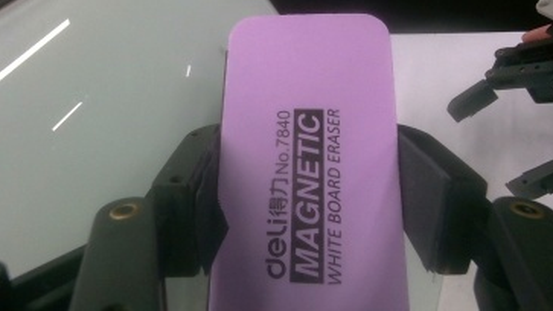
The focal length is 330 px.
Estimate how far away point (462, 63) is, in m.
0.412
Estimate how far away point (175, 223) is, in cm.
6.6
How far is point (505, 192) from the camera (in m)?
0.290
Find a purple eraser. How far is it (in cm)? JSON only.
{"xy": [311, 253], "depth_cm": 7.6}
